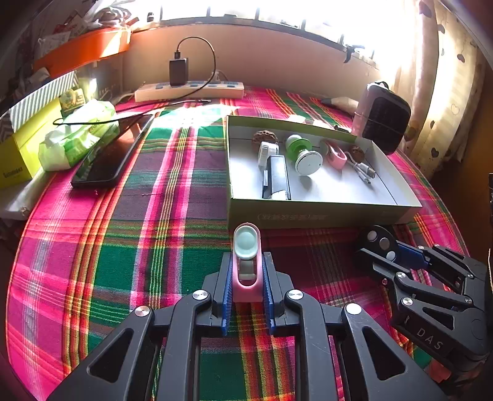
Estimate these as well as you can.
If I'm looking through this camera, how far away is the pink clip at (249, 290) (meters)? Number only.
0.099
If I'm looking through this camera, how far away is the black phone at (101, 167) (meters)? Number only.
0.178
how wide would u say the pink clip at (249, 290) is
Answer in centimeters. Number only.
1.7
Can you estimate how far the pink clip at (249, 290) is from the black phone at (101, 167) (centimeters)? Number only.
21.6
